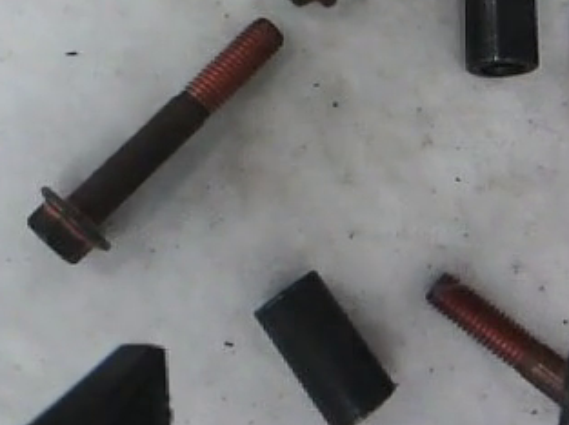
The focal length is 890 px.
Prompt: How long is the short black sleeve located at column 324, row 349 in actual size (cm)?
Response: 3.4 cm

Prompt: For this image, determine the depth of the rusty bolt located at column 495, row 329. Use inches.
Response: 8.3 in

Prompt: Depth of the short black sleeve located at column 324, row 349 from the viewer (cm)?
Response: 20.1 cm

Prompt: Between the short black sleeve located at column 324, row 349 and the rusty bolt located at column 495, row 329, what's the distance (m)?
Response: 0.041 m

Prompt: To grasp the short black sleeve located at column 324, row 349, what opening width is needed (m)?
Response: 0.017 m

